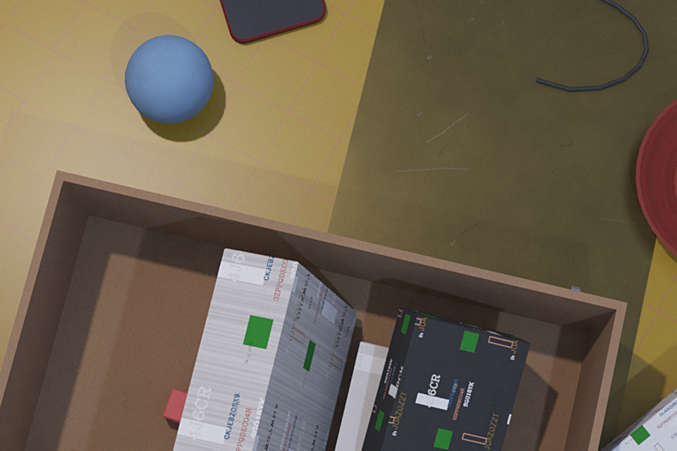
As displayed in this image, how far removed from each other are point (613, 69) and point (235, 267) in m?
0.376

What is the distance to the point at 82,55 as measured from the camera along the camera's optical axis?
1.217 meters

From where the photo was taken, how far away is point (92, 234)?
1.185 metres

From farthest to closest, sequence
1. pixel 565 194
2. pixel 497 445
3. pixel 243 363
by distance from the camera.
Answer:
pixel 565 194 > pixel 497 445 > pixel 243 363

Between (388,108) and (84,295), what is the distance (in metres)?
0.273

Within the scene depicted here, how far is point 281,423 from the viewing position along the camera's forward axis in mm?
1030

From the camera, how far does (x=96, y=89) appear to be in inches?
47.69

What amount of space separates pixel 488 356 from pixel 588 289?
0.463ft

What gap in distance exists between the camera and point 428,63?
1216mm

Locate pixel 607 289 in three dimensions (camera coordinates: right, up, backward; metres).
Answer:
(0.204, -0.048, -1.182)

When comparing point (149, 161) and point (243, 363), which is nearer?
point (243, 363)

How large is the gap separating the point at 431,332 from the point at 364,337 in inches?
4.51

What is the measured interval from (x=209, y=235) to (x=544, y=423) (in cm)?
28.5

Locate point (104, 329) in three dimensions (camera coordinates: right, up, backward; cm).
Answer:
(-17.6, -7.8, -117.0)

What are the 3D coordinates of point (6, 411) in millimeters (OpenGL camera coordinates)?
(-226, -127, -1065)

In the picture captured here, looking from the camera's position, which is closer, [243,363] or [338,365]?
[243,363]

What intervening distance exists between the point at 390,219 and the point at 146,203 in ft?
0.670

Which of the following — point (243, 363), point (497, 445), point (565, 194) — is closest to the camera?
point (243, 363)

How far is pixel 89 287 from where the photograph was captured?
3.859 ft

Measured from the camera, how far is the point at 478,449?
1.082 meters

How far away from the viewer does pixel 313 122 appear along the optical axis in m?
1.207

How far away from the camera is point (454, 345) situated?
1070 mm
